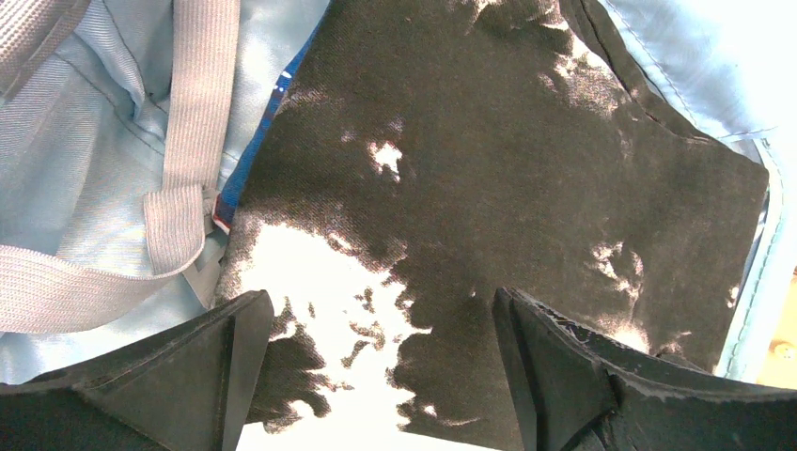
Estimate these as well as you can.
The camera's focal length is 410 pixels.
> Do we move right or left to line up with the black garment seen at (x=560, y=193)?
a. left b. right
b.
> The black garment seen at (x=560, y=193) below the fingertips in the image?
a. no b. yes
a.
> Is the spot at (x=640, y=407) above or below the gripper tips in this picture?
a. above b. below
b.
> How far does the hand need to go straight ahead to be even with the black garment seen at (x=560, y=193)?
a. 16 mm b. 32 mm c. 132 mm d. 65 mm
d.
